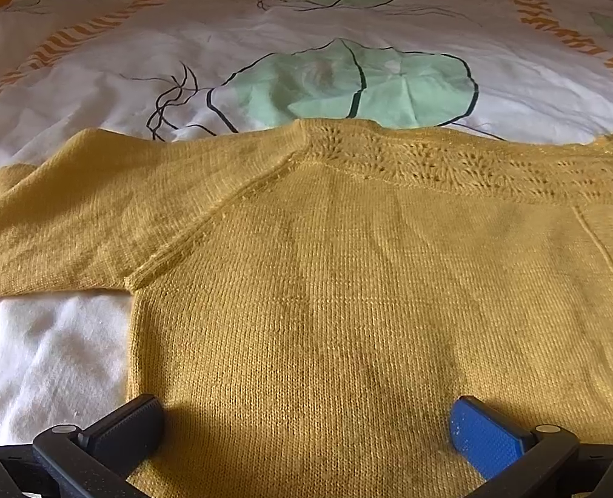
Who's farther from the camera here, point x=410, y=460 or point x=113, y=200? Point x=113, y=200.
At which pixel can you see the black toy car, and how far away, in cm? Not found.
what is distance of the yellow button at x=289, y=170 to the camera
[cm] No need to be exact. No yellow button in view.
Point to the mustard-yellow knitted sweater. x=373, y=281
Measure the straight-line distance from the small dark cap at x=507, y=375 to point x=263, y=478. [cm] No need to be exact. Not visible.
